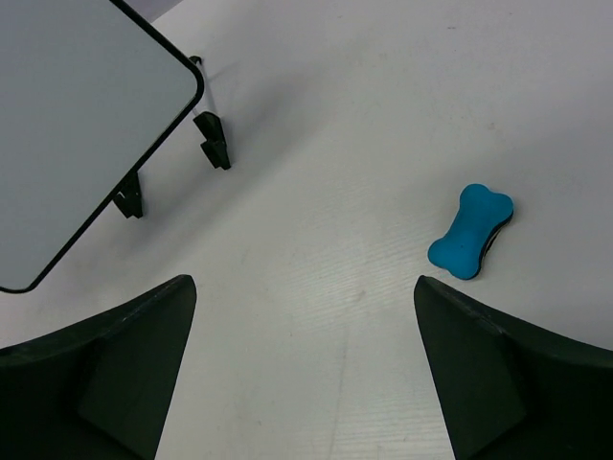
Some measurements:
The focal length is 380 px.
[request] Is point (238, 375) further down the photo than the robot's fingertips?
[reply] Yes.
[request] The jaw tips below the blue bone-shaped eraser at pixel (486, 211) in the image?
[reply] Yes.
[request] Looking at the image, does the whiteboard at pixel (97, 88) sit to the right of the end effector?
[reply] No.
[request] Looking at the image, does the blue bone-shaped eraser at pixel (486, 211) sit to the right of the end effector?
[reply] Yes.
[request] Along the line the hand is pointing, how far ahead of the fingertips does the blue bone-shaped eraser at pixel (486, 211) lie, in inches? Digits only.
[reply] 4.2
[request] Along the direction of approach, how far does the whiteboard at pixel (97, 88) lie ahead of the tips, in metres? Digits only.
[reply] 0.194
